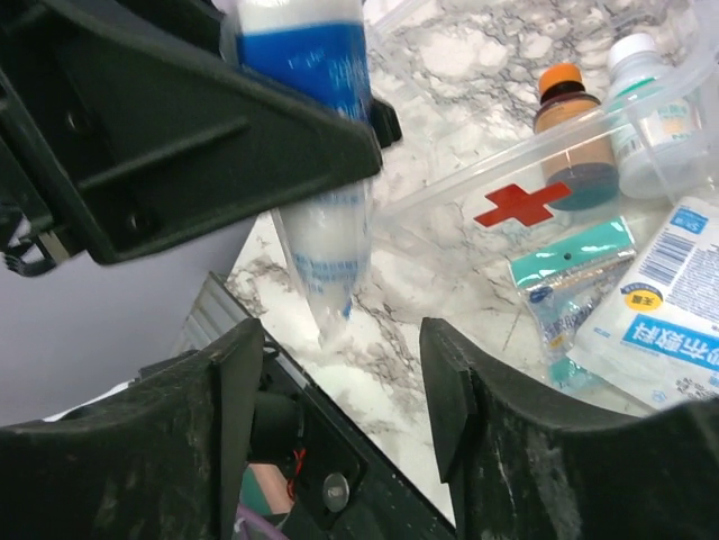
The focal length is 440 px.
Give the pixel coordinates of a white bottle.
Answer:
(652, 123)

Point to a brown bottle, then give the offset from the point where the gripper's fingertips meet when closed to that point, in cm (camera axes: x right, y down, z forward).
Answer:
(566,146), offset (10.2, -7.6, 5.5)

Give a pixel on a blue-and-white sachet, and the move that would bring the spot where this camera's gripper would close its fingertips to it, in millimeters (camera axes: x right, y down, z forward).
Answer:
(663, 326), offset (165, 10, 80)

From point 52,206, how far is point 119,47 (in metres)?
0.048

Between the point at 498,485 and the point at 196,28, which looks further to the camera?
the point at 196,28

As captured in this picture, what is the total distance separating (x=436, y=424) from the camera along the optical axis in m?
0.125

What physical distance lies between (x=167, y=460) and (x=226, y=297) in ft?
1.771

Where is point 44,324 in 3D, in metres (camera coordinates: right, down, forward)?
(-0.386, 0.064, 0.531)

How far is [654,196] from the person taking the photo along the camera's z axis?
0.876 ft

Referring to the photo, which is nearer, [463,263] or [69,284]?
[463,263]

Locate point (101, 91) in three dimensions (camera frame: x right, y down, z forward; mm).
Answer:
(-69, -48, 116)

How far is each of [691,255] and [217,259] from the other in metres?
0.560

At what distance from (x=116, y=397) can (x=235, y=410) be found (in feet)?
0.115

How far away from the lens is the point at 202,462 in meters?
0.090

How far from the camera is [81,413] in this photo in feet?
0.241

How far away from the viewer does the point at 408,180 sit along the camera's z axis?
0.428 m

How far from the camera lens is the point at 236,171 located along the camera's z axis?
0.120 meters

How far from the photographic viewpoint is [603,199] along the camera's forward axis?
27.2 centimetres

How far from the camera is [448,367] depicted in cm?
10.7

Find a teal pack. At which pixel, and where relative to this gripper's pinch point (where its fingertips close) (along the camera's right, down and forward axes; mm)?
(566,264), offset (144, -23, 146)

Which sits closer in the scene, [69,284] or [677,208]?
[677,208]
